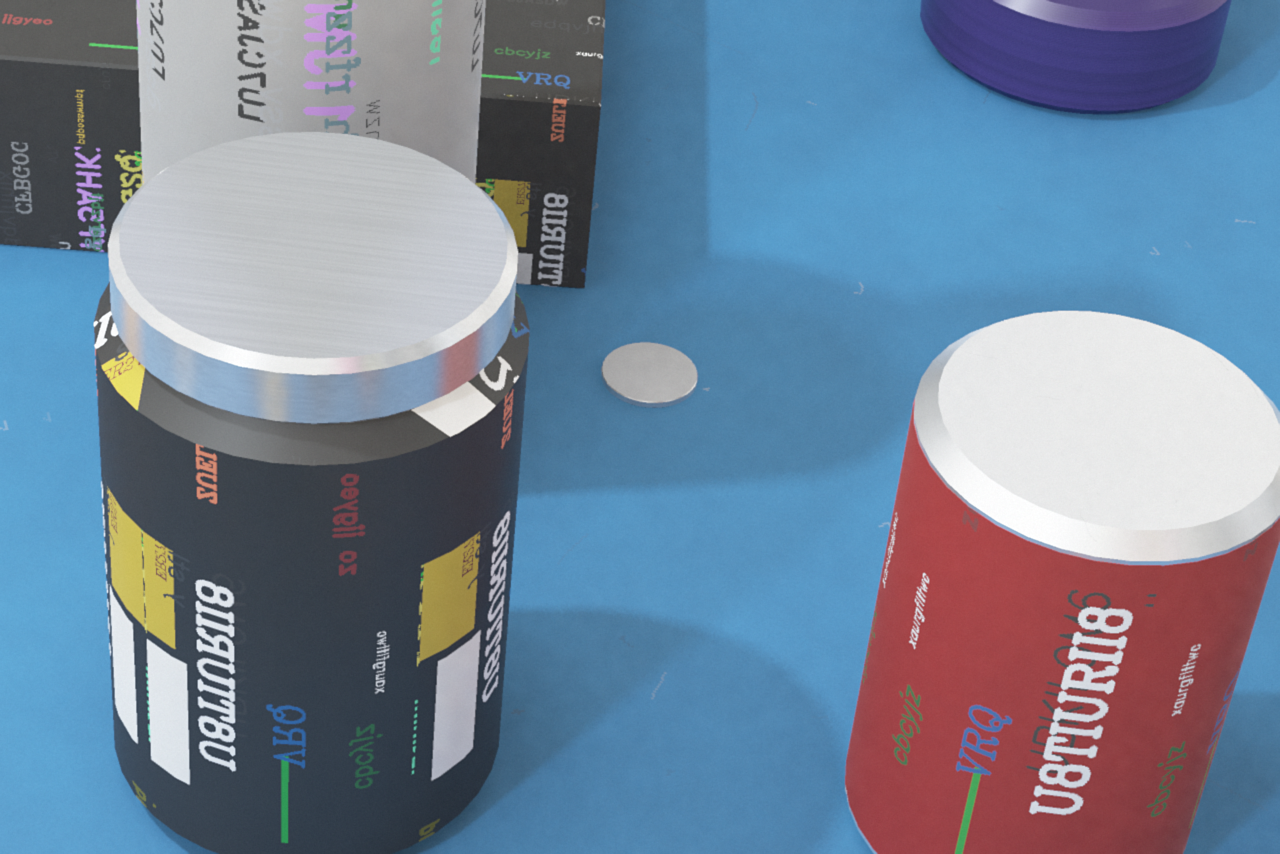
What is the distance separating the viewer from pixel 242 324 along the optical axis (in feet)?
1.621

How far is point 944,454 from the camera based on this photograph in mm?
522

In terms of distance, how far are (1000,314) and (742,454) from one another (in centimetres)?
9.6

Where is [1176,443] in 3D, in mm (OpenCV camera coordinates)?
(101, 3, 528)

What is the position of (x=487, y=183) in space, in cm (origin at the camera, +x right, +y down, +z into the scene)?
(-3.9, -6.2, 71.3)

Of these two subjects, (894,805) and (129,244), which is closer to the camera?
(129,244)

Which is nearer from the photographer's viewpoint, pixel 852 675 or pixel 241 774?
pixel 241 774

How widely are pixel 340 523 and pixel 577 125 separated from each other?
8.63 inches

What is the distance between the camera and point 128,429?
511mm

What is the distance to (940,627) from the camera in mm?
536

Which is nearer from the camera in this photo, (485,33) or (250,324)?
(250,324)

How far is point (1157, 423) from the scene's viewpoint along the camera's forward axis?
53.2 centimetres

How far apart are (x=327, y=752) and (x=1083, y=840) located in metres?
0.151

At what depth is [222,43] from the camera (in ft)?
1.907

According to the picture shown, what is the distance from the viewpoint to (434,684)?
546 mm

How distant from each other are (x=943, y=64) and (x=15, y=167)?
0.283m

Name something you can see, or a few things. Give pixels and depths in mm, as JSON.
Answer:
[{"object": "jar", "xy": [309, 491], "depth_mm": 501}]

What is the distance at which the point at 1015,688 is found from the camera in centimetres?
53.1
